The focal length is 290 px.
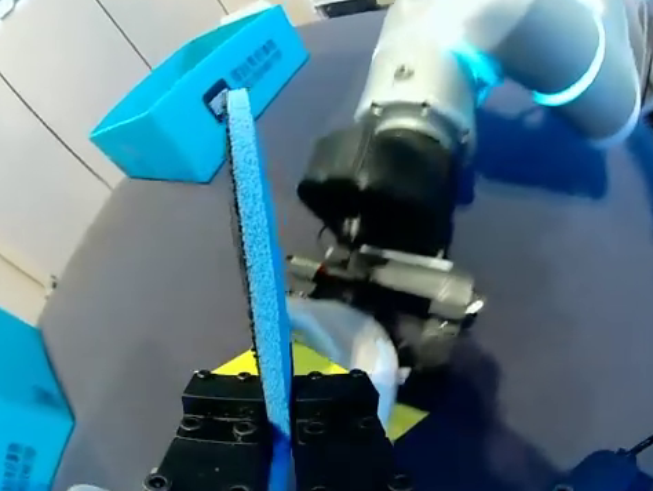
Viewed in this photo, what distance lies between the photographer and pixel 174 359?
0.829 ft

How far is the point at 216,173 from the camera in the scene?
39.5 centimetres

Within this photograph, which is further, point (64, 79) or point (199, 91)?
point (64, 79)

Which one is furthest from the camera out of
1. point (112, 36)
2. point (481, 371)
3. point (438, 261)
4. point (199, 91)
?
point (112, 36)

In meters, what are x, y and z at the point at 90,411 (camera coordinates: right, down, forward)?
(-0.291, 0.225, 0.237)

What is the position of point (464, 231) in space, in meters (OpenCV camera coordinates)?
(0.121, -0.011, 0.234)

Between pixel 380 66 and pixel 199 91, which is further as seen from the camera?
pixel 199 91

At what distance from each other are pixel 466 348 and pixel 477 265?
67 millimetres

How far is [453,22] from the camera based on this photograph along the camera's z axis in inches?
6.27

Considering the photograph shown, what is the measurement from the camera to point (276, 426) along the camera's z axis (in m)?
0.078

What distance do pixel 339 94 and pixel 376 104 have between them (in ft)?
0.867

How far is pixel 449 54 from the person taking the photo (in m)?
0.169

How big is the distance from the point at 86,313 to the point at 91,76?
184.2 centimetres

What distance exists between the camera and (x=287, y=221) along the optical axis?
0.991 ft

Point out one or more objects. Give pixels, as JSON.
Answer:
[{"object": "blue insole", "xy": [255, 240]}, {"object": "white-grey shoe", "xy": [358, 341]}]

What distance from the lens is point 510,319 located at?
18.5 cm

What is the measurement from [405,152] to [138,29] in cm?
222.1

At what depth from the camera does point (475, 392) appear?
6.62 inches
